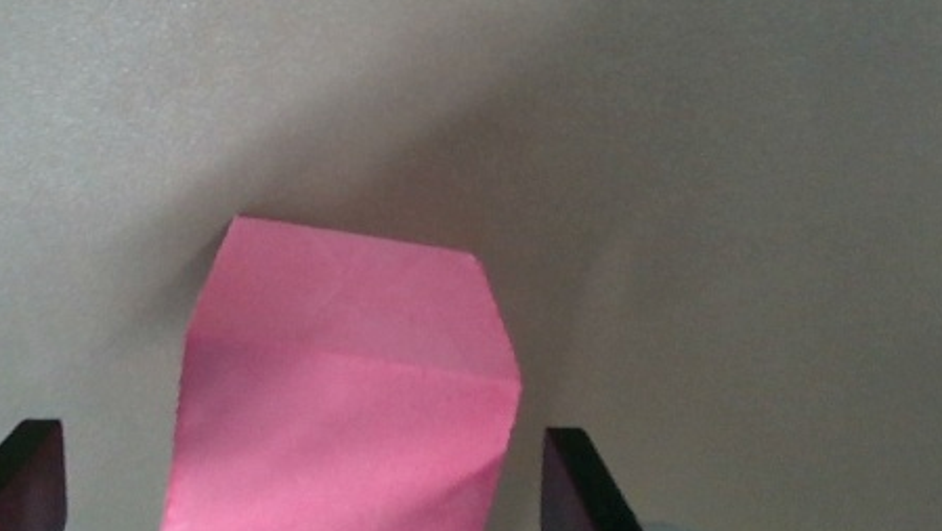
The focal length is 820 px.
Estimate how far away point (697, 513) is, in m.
0.215
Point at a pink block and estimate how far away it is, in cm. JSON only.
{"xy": [351, 383], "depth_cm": 14.2}
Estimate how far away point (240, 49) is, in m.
0.185
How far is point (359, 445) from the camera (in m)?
0.145
